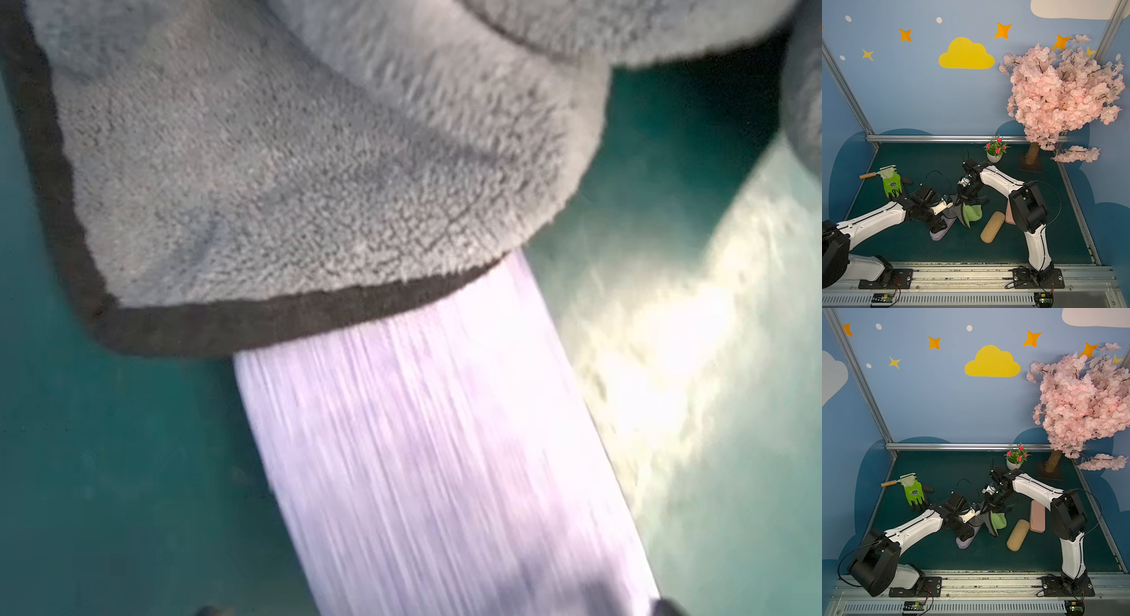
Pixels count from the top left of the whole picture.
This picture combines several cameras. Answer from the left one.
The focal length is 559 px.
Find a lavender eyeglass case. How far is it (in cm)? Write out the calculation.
Location: (424, 464)
Edges: (314, 601), (618, 483)
Apparent span = sqrt((618 - 314)**2 + (601 - 483)**2) = 326 px
Physical span ~ 6.0 cm
Distance from the camera = focal length * physical span / apparent span = 559 * 6.0 / 326 = 10.3 cm
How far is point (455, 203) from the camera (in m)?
0.100
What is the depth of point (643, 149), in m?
0.136
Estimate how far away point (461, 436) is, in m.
0.101
